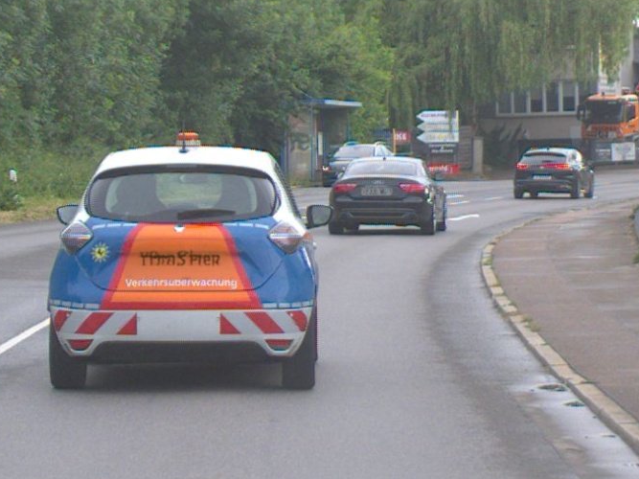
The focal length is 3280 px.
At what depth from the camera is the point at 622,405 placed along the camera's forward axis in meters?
18.7

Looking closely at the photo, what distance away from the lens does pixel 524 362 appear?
23.1 m

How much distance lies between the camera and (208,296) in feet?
65.2

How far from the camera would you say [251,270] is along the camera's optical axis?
65.7ft

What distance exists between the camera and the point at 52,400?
19.5 metres

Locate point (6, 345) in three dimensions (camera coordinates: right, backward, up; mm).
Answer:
(-2310, -24178, -774)

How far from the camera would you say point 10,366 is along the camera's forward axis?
2212 cm

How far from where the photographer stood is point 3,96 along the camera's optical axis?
7112cm

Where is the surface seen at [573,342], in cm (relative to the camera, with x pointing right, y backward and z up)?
(189, -2454, -76)

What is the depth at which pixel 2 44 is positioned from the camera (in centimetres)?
7124

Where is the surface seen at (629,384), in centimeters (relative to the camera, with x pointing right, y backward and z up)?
(191, -2032, -89)

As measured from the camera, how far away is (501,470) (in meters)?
15.5
